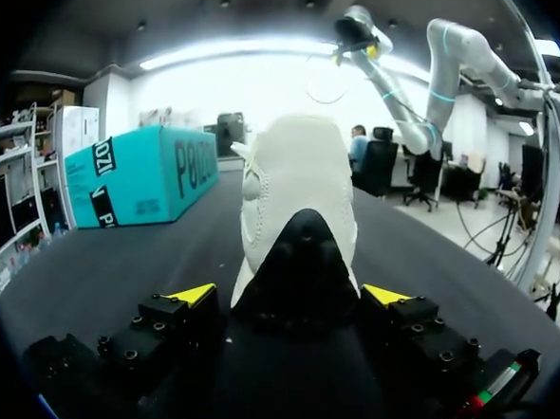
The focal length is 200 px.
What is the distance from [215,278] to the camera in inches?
6.53

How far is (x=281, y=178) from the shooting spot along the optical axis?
3.42 inches

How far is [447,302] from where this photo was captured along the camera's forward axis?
0.10 metres

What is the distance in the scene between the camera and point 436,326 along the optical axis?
48 millimetres

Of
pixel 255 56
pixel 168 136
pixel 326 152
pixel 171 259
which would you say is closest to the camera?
pixel 326 152

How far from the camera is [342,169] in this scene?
3.52 inches

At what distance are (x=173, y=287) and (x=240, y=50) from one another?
3.60 meters

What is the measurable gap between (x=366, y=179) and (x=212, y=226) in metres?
2.16

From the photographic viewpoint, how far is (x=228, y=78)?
263.9 cm

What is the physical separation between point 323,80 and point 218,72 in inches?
67.72

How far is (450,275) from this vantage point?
133 millimetres

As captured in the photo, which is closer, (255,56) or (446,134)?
(255,56)

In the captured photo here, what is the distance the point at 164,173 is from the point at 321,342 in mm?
300

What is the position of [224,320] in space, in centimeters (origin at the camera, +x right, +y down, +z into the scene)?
(-3.9, 7.6, 11.8)

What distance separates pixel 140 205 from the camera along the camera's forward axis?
10.85 inches

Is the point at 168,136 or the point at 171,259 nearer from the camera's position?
the point at 171,259

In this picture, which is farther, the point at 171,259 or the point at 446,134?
the point at 446,134

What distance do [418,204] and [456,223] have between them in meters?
0.83

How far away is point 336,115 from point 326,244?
3425 mm

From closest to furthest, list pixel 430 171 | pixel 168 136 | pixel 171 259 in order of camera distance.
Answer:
pixel 171 259
pixel 168 136
pixel 430 171

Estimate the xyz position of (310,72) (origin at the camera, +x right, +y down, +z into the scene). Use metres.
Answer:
(0.478, -2.257, 2.711)

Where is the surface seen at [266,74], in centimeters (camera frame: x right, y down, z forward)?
(-24.6, -215.6, 267.3)

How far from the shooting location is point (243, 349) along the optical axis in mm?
97
